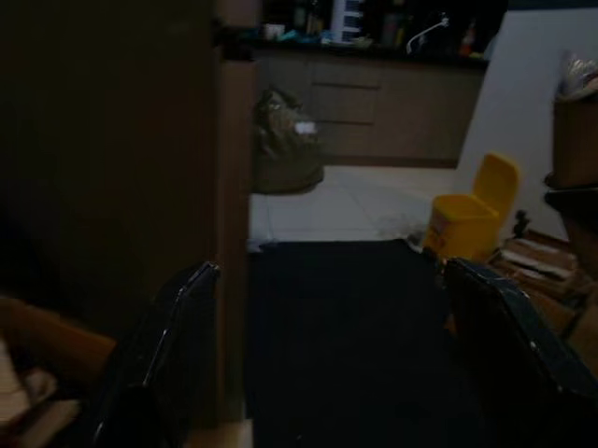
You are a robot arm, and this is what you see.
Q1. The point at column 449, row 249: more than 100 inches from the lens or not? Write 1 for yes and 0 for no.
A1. 0

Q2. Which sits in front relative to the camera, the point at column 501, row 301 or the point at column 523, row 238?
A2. the point at column 501, row 301

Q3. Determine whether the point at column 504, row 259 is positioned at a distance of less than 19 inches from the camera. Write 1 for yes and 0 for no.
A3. 0

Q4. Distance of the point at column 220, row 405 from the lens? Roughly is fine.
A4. about 32 inches

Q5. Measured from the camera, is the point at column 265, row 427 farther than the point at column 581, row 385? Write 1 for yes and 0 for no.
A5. 1

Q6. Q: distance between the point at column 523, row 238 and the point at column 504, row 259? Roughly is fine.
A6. about 5 inches

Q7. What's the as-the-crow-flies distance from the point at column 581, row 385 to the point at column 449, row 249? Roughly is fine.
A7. about 54 inches

